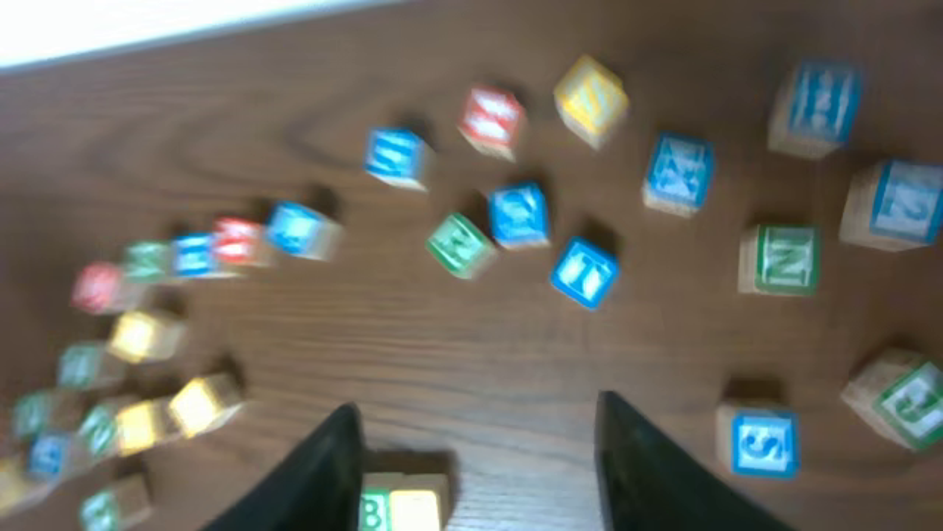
Which image direction, left or right, takes a centred tool toward the block located at (819, 93)?
[a] left
[b] right
b

To touch the block located at (819, 93) and then the yellow cube located at (591, 96), should the gripper travel to the right or left?
[a] left
[b] right
a

